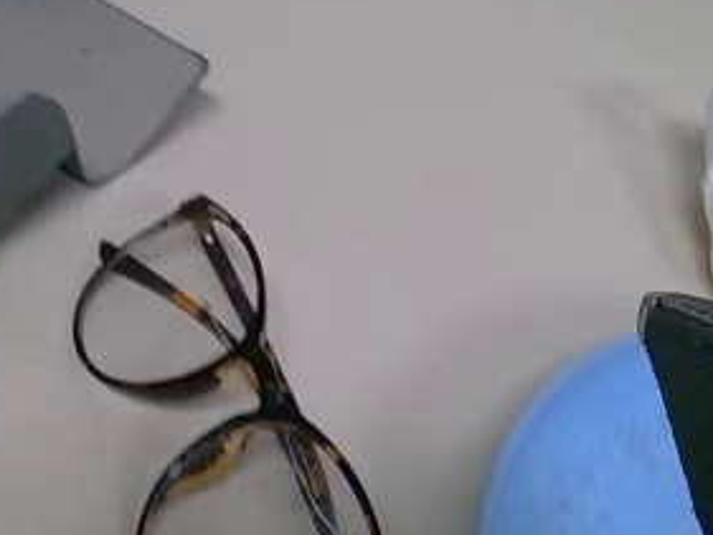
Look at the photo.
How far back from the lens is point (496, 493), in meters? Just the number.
0.198
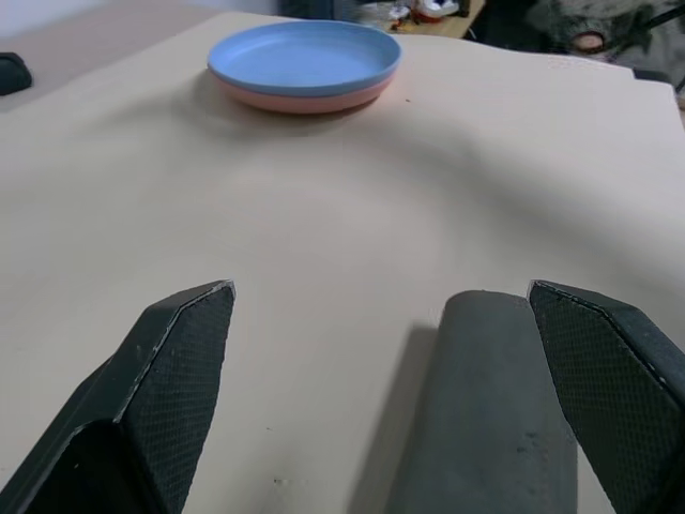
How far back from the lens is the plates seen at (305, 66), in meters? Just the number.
0.467
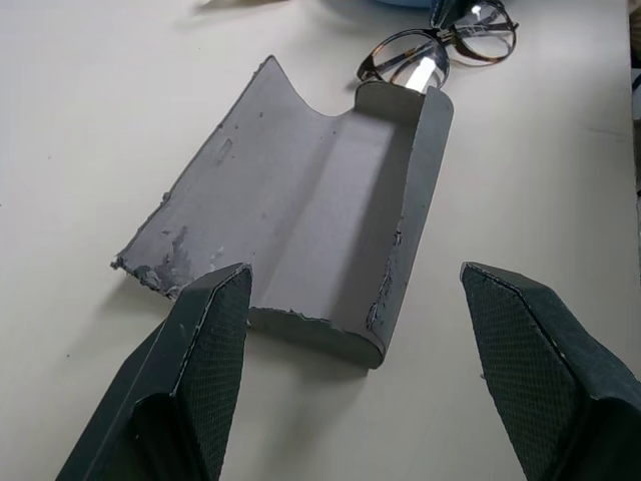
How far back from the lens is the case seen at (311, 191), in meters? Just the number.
0.225
